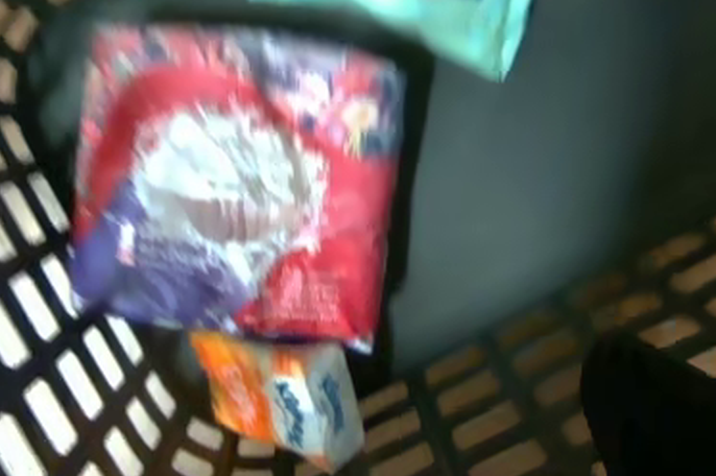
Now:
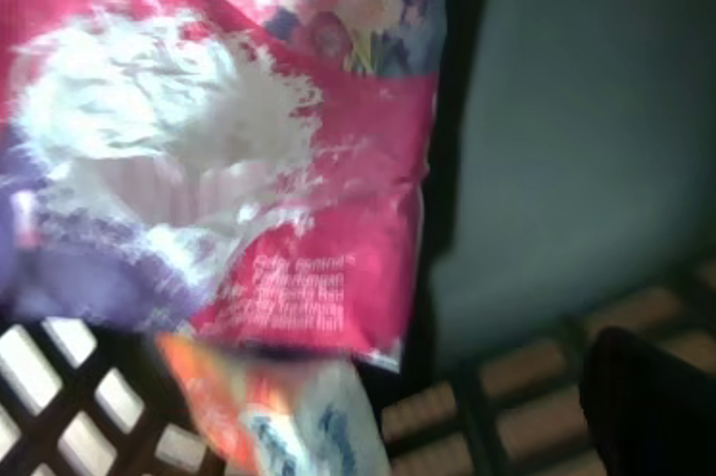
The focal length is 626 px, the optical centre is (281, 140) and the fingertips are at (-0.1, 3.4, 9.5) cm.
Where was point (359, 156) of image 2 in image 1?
[350, 206]
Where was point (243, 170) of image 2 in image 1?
[281, 211]
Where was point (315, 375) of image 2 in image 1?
[320, 350]
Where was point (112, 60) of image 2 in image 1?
[205, 138]
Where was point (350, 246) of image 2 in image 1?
[342, 265]
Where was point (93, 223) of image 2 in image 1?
[176, 245]
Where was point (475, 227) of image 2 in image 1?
[419, 268]
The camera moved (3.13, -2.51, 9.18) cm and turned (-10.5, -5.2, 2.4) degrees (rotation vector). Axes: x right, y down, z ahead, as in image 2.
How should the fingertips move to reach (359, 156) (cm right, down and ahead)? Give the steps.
Match in image 1: (350, 206)
Lens distortion: small
Without the rotation = (350, 206) rotated by (10.5, 5.2, -2.4) degrees = (409, 87)
Parallax in y = 87 - 156 = -69 px
Pixels from centre = 87 - 140 = -53 px
Depth = (focal length × move down - pixels from centre × move ahead) / parallax = (626 × (-2.51) - (-53) × 9.18) / (-69) = (-1571.26 - (-486.54)) / (-69) = -1084.72 / (-69) = 15.7 cm
Right of the camera = (x - centre x) × depth / focal length = (359 - 281) × 15.7 / 626 = 2.0 cm
Down from the camera = (y - centre y) × depth / focal length = (156 - 140) × 15.7 / 626 = 0.4 cm
From the fingertips = (right, down, depth) - fingertips = (2.0, 0.4, 15.7) - (-0.1, 3.4, 9.5) = (2.1, -3.0, 6.2) cm
Between the fingers? no
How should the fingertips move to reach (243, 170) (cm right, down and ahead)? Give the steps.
Match in image 1: (281, 211)
Lens distortion: small
Without the rotation = (281, 211) rotated by (10.5, 5.2, -2.4) degrees = (339, 95)
Parallax in x = 339 - 243 = 96 px
Pixels from centre = 339 - 281 = 58 px
Depth = (focal length × move right - pixels from centre × move ahead) / parallax = (626 × 3.13 - 58 × 9.18) / 96 = (1959.38 - 532.44) / 96 = 1426.94 / 96 = 14.9 cm
Right of the camera = (x - centre x) × depth / focal length = (243 - 281) × 14.9 / 626 = -0.9 cm
Down from the camera = (y - centre y) × depth / focal length = (170 - 140) × 14.9 / 626 = 0.7 cm
From the fingertips = (right, down, depth) - fingertips = (-0.9, 0.7, 14.9) - (-0.1, 3.4, 9.5) = (-0.8, -2.7, 5.4) cm
Between the fingers? no
